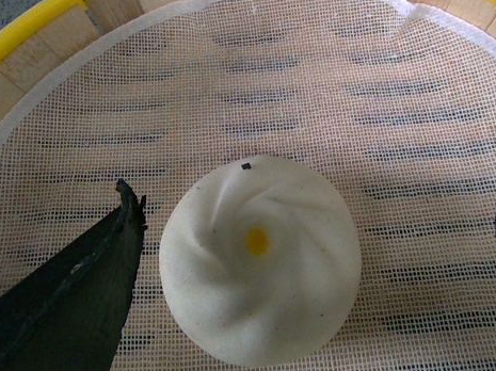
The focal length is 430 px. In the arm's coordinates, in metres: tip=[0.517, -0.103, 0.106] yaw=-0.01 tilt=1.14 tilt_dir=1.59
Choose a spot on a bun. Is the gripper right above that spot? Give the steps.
Bun: pixel (317, 196)
Spot straight below the gripper: (312, 226)
Error right in the image: about 0.002 m
Error up in the image: about 0.009 m
Image right, in the arm's axes = (cos(yaw), sin(yaw)) = (cos(-0.01), sin(-0.01)) = (1.000, -0.010)
Image up, in the arm's axes = (-sin(yaw), cos(yaw)) = (0.010, 1.000)
Move = error right * image right + error up * image up = 0.002 * (1.000, -0.010) + 0.009 * (0.010, 1.000) = (0.002, 0.009) m
Goal = tip + move = (0.517, -0.103) + (0.002, 0.009) = (0.519, -0.094) m
Distance to move = sqrt(0.002^2 + 0.009^2) = 0.009 m
Lined up (within 0.02 m)? 0.009 < 0.02, so yes
